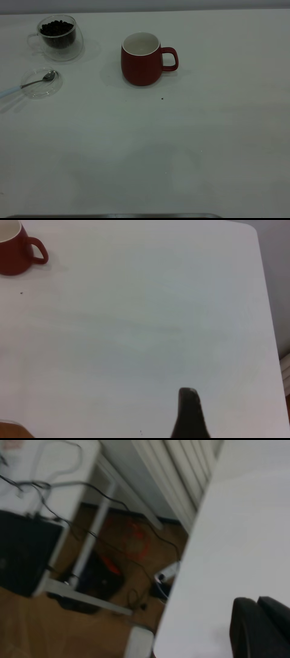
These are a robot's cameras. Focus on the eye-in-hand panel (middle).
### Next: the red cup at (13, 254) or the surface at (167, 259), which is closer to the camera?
The red cup at (13, 254).

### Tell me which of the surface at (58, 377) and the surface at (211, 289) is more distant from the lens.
The surface at (211, 289).

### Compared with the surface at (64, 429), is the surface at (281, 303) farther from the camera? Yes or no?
Yes.

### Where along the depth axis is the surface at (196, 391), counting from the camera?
17.7 in.

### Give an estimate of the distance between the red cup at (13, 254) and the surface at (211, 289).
14.6 in.

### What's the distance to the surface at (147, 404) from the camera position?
16.9 in.

